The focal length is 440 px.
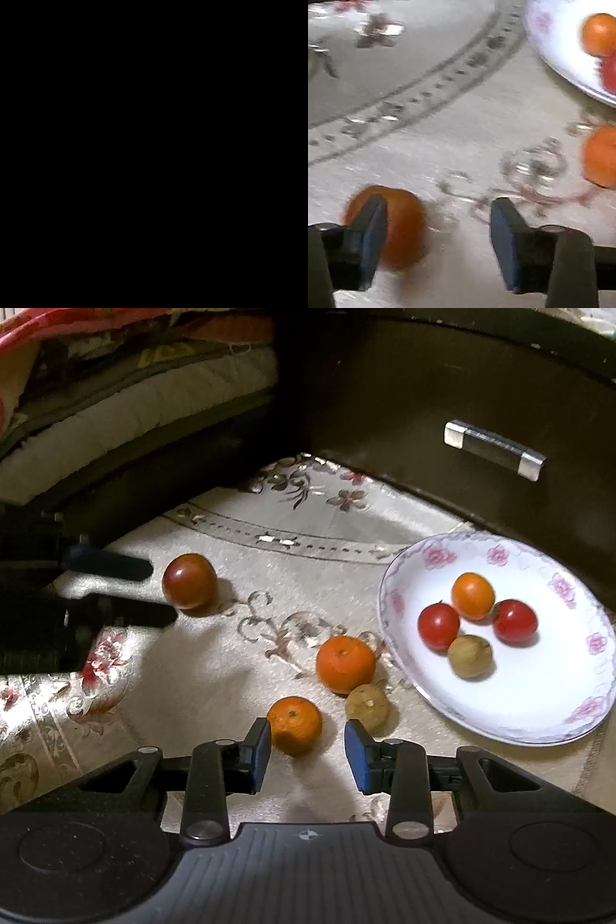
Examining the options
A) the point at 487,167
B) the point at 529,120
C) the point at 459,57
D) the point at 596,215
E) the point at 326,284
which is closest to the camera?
the point at 326,284

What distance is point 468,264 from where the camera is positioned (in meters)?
0.218

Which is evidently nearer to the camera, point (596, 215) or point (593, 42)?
point (596, 215)

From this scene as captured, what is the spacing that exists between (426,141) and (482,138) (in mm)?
35

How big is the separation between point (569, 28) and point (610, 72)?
0.227 ft

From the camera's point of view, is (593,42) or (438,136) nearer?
(438,136)

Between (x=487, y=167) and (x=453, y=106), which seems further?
(x=453, y=106)

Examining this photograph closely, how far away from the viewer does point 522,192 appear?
24.4cm

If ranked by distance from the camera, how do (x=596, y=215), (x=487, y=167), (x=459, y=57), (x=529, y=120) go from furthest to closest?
(x=459, y=57)
(x=529, y=120)
(x=487, y=167)
(x=596, y=215)

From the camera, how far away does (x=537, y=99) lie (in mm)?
291

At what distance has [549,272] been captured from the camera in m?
0.108

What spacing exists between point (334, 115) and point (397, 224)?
0.394 ft

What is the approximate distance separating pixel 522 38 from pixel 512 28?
14 millimetres

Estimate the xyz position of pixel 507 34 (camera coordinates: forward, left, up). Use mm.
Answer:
(334, -36, 93)

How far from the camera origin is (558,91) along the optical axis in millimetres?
296

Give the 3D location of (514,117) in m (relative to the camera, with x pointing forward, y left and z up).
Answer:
(0.282, -0.033, 0.023)

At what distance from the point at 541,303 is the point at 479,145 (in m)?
0.105

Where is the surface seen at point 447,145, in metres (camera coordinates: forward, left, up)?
(0.268, 0.009, 0.005)

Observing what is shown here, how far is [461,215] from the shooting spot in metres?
0.236

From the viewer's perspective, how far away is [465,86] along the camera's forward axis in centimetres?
30.1

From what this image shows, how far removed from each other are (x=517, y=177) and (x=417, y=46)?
0.452 feet

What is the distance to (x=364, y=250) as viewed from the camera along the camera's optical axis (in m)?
0.113

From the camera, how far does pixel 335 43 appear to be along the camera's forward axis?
13.01 inches
